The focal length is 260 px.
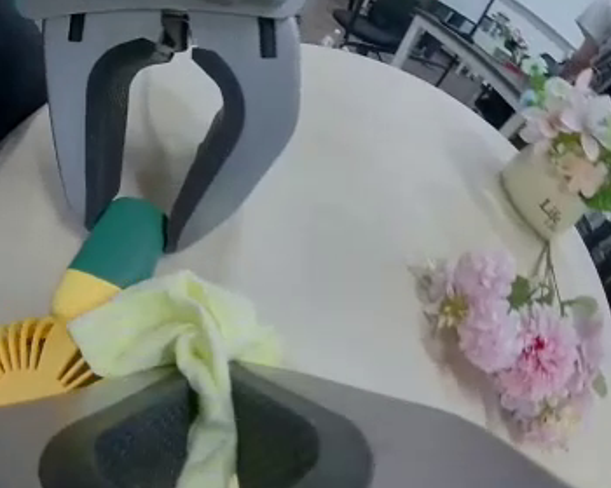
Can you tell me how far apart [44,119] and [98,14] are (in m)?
0.170

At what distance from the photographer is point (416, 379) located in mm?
165

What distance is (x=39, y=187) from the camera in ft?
0.374

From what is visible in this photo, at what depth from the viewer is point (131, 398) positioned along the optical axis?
6.1 centimetres

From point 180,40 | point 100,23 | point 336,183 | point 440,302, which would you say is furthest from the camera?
point 336,183

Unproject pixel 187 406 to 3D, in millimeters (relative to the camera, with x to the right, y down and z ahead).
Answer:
(-40, 63, 83)

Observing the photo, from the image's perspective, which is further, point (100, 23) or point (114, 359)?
point (114, 359)

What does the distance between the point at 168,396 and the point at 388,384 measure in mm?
130

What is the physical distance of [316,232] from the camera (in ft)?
0.604

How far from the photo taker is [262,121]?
9.5cm

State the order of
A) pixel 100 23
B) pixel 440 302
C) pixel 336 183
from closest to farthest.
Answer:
pixel 100 23
pixel 440 302
pixel 336 183

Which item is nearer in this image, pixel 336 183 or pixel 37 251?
pixel 37 251

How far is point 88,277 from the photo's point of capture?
0.264 feet

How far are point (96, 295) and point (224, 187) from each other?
71 mm

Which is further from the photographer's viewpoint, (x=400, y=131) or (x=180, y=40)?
(x=400, y=131)

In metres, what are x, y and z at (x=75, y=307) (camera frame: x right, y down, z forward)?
(-0.086, 0.027, 0.075)

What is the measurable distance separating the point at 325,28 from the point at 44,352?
11.684 feet

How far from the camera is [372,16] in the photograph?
60.37 inches

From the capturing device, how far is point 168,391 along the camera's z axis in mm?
74

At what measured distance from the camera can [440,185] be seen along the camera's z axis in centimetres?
28.2

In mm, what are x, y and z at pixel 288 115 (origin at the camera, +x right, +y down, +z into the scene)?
(-4, -49, 97)

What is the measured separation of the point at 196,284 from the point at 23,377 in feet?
0.296

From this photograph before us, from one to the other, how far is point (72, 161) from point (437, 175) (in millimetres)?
324
